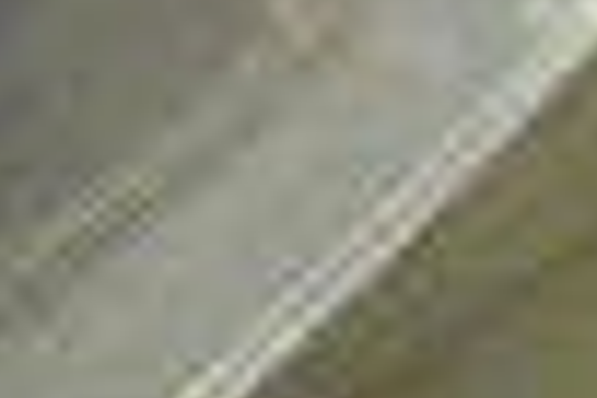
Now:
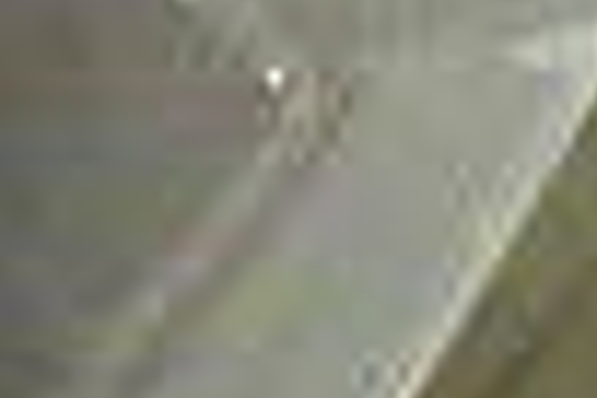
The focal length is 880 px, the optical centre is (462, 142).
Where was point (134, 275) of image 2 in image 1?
[92, 159]
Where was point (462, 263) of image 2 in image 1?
[418, 181]
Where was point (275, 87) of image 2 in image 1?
out of view
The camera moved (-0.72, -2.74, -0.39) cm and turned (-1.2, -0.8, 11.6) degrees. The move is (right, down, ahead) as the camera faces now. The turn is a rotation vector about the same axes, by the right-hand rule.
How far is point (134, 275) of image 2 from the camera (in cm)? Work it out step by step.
Same point in image 1: (92, 159)
Lens distortion: too large to triangulate
Estimated depth ≈ 37.8 cm
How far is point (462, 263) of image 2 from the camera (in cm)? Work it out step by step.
Same point in image 1: (418, 181)
Lens distortion: small
Without the rotation = (418, 181) rotated by (1.2, 0.8, -11.6) degrees = (437, 169)
Disparity in y = 169 - 263 = -94 px
Pixels from centre = 169 - 142 = 27 px
Depth = (focal length · move down - pixels from centre · move ahead) / disparity = (880 · (-2.74) - 27 · (-0.39)) / (-94) = (-2411.2 - (-10.53)) / (-94) = -2400.67 / (-94) = 25.5 cm
